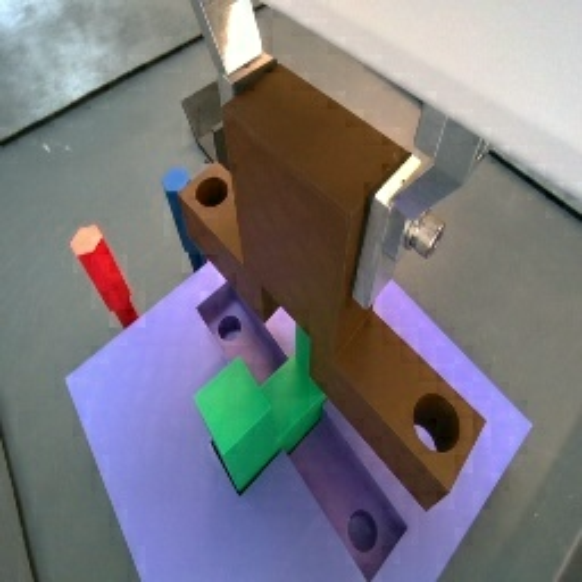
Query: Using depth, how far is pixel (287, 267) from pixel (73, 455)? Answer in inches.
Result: 9.5 in
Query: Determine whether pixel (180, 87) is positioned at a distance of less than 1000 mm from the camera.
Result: yes
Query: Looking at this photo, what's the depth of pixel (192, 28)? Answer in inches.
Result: 22.1 in
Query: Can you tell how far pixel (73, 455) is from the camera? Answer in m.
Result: 0.287 m
